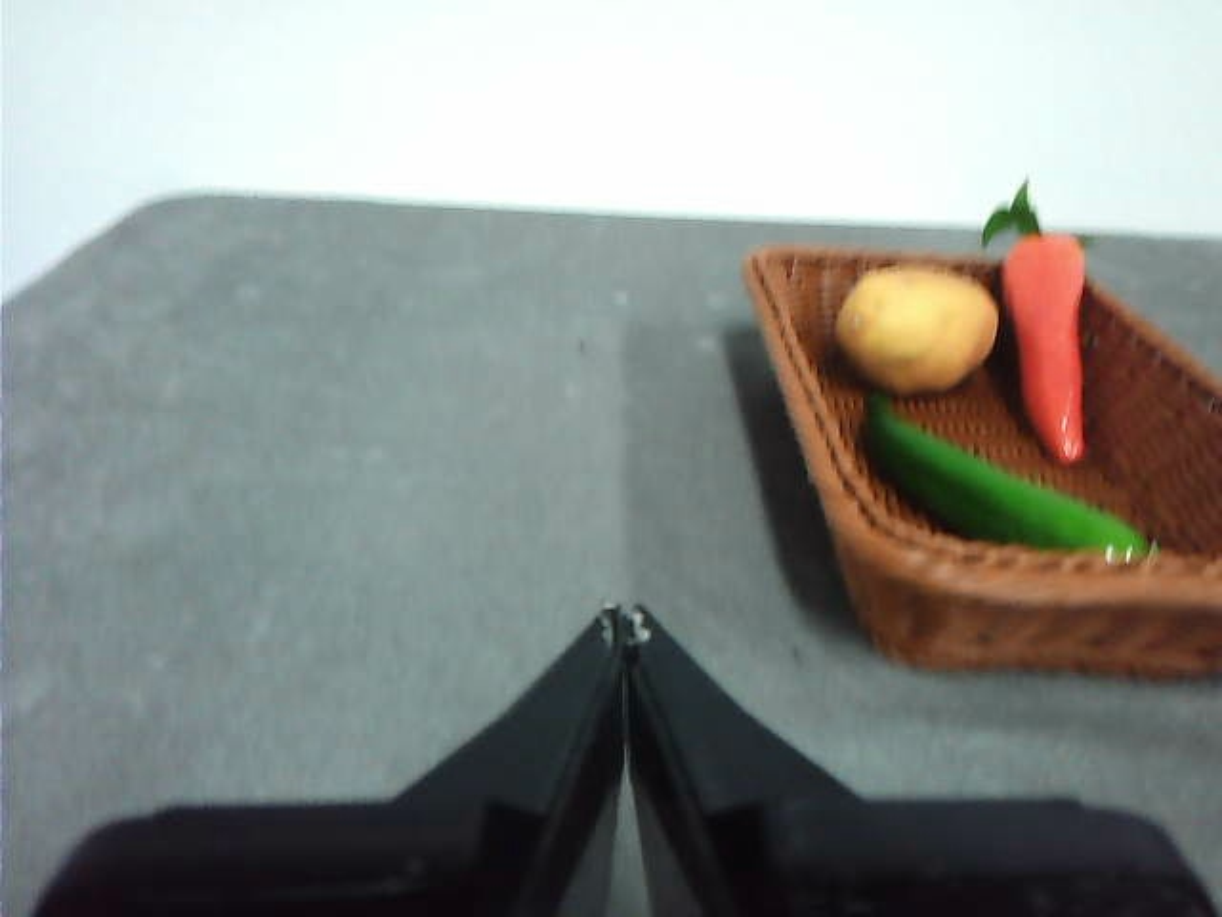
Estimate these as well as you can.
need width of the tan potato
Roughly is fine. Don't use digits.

Eight centimetres

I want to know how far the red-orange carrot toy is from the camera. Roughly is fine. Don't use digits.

Forty-three centimetres

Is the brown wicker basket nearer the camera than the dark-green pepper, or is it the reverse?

The brown wicker basket

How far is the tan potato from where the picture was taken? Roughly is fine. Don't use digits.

Forty-two centimetres

